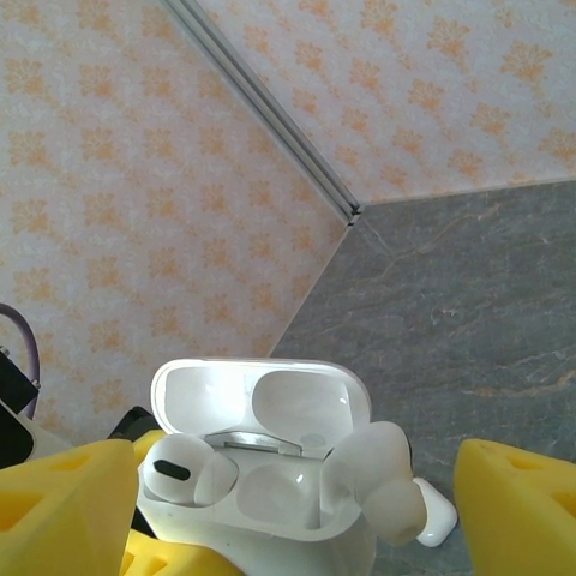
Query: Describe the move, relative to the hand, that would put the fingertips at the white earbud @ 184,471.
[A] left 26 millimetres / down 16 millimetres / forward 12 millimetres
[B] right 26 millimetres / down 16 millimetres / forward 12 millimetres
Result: [A] left 26 millimetres / down 16 millimetres / forward 12 millimetres
